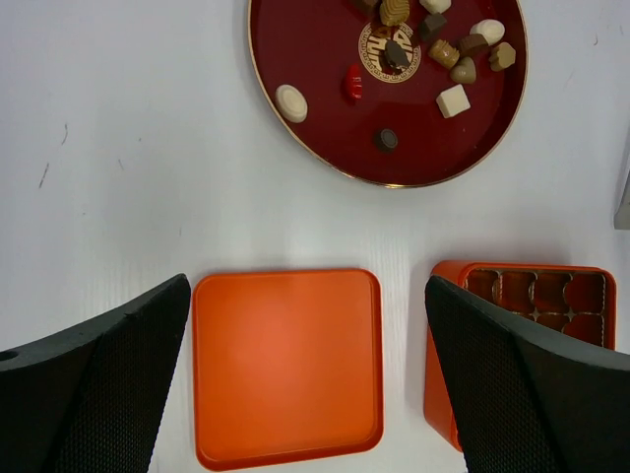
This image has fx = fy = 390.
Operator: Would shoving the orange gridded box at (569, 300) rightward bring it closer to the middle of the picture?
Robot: no
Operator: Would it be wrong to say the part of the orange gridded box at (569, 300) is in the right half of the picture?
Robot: no
